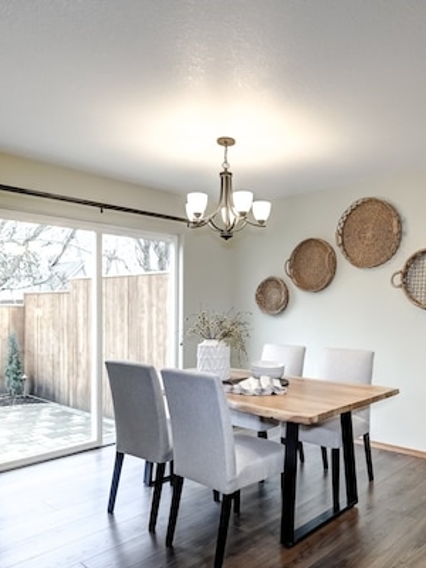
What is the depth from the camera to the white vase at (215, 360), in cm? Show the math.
Opposite edges: (223, 340), (223, 380)
Real size across the line of sight ≈ 27.1 cm
Apparent size = 380 − 340 = 40 px
Focal length ≈ 450 px
Distance = focal length × real size / apparent size = 450 × 27.1 / 40 = 304.9 cm
